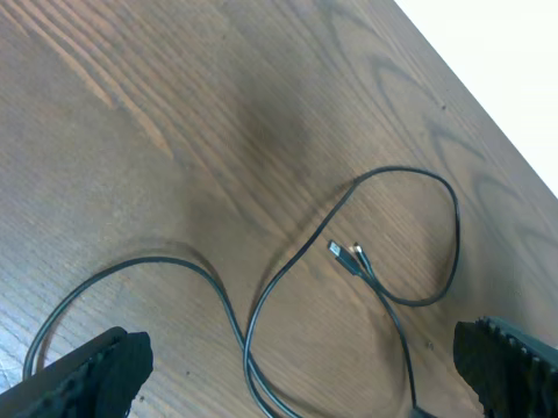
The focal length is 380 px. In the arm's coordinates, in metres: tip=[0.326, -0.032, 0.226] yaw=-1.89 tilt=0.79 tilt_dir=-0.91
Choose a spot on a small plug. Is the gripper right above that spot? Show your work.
Small plug: at (345, 259)
Going straight down, the gripper lands at: (153, 294)
Gap right in the image ≈ 0.182 m
Gap up in the image ≈ 0.033 m
Image right, in the arm's axes = (cos(yaw), sin(yaw)) = (cos(-1.89), sin(-1.89)) = (-0.314, -0.949)
Image up, in the arm's axes = (-sin(yaw), cos(yaw)) = (0.949, -0.314)
Move = gap right × image right + gap up × image up = 0.182 × (-0.314, -0.949) + 0.033 × (0.949, -0.314) = (-0.026, -0.183) m
Target = tip + move = (0.326, -0.032) + (-0.026, -0.183) = (0.300, -0.215) m
Length of the move = √((-0.026)² + (-0.183)²) = 0.185 m
Lined up (within 0.02 m)? 0.185 ≥ 0.02, so no
